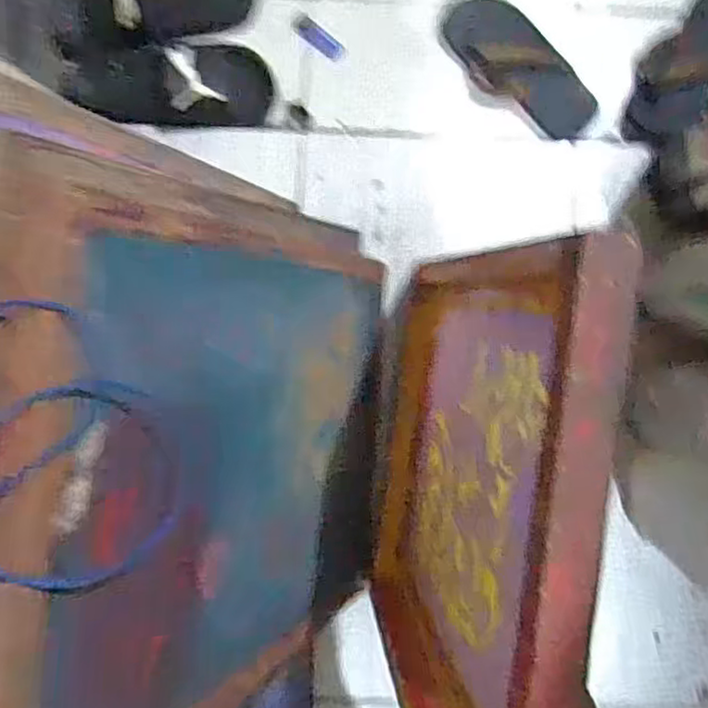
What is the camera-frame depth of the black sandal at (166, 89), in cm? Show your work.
Edges: (61, 86), (276, 86)
Physical span parallel to the image plane ≈ 30.6 cm
Apparent span = 276 - 61 = 215 px
Focal length ≈ 670 px
Depth = focal length · physical span / apparent span = 670 · 30.6 / 215 = 95.4 cm
